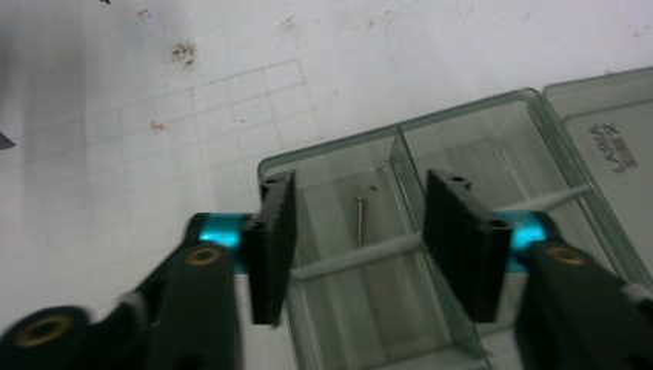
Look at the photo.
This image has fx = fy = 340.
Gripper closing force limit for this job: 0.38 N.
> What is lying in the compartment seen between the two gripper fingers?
It is a thin metal piece that looks like a screw or pin.
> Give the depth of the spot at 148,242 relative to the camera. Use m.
0.182 meters
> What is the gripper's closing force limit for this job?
0.38 N
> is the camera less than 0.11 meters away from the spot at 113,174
Nope
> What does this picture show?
A two-fingered black gripper is held above a clear compartmented container on a white surface marked with a faint grid.
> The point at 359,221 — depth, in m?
0.176 meters
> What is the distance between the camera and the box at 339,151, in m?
0.153 meters
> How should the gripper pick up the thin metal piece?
Pinch it gently across its shaft.
